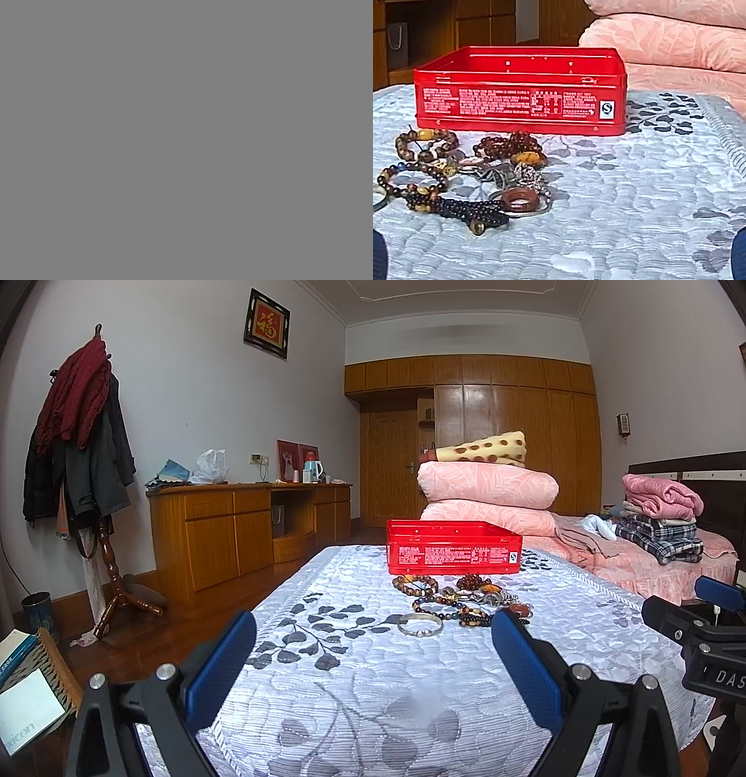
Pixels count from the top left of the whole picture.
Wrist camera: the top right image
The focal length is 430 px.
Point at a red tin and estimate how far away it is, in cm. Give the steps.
Location: (519, 98)
Endpoints: (414, 87), (626, 93)
Size in pixels = sqrt((626 - 414)**2 + (93 - 87)**2) = 212 px
Physical size ~ 24.0 cm
Distance from the camera = focal length * physical size / size in pixels = 430 * 24.0 / 212 = 48.7 cm
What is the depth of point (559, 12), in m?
4.48
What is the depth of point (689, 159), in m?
0.41
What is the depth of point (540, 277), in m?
0.23
